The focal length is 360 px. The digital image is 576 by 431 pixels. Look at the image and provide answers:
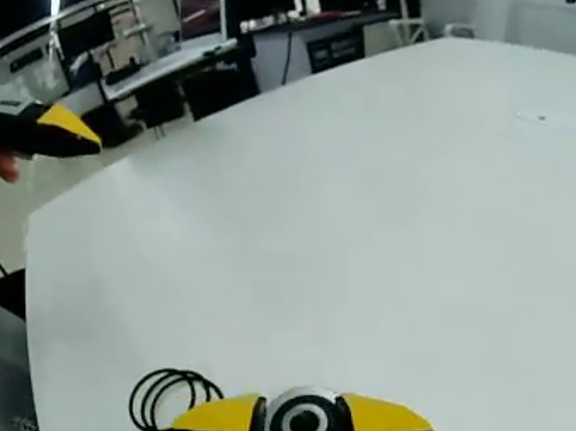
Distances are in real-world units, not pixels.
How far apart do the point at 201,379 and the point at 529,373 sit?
176 millimetres

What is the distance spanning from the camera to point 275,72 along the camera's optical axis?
1.994 meters

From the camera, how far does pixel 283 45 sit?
6.256 ft

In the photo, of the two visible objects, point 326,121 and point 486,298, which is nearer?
point 486,298

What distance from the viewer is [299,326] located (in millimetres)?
206

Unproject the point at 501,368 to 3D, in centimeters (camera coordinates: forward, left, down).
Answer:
(14.8, -10.8, 7.8)

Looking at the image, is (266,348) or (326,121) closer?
(266,348)

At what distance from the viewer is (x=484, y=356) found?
6.19 inches

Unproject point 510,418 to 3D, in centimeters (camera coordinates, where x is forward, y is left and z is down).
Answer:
(12.5, -10.3, 9.5)

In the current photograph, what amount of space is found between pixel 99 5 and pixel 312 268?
5463mm

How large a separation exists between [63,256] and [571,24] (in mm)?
1319

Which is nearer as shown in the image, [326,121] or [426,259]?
[426,259]

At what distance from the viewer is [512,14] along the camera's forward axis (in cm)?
86.5

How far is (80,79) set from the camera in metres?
3.112

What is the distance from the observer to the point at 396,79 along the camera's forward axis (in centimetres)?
60.2

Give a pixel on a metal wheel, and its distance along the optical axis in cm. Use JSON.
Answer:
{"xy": [302, 426], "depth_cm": 13.2}

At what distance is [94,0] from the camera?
3.894 meters

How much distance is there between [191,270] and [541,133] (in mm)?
402
